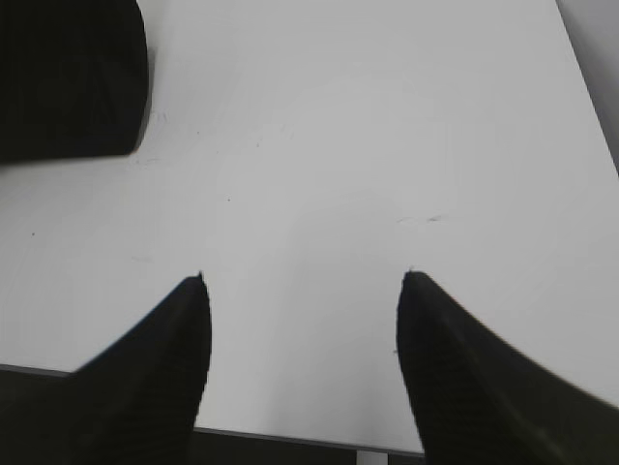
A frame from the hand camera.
Query: Euclidean distance, fingertips → the black bag near column 73, row 77?
Result: approximately 32.5 cm
